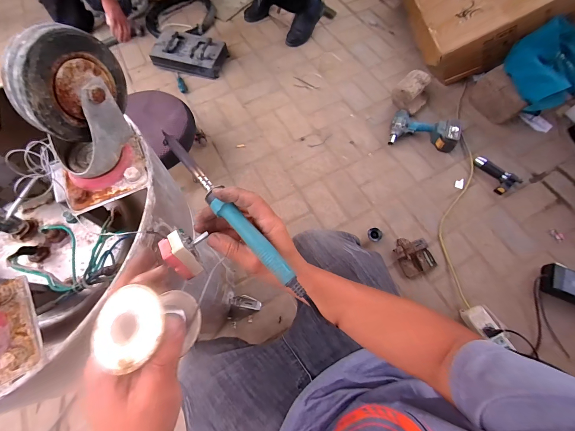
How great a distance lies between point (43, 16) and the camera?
1.306 meters

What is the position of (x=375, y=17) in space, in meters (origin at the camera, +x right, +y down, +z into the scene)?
(0.432, -0.977, 1.250)

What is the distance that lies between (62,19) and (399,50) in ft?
5.251

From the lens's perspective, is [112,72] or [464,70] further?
[464,70]

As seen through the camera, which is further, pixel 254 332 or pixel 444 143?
pixel 444 143

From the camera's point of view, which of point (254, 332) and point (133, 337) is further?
point (254, 332)

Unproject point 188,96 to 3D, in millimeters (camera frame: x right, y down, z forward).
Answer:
(-433, -523, 1116)

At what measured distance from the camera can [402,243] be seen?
804 millimetres

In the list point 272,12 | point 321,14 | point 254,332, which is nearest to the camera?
point 254,332

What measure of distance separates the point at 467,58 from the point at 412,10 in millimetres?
344

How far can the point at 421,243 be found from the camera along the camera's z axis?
2.695ft

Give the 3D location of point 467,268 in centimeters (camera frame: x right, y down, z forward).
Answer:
(58.1, 17.0, 81.8)

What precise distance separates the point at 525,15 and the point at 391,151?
1.835 feet

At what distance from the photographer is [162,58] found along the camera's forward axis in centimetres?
111.3

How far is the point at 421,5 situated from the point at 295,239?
118.4 cm

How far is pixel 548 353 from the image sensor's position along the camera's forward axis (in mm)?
745

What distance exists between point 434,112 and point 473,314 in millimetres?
746

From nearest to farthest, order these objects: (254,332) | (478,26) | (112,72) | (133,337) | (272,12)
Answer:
1. (133,337)
2. (112,72)
3. (254,332)
4. (478,26)
5. (272,12)

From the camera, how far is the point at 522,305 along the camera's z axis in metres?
0.760

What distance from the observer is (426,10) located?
3.397ft

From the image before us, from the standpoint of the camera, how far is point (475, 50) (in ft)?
3.014

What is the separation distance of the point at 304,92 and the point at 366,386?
1072 mm

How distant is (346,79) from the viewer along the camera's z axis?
1091 mm
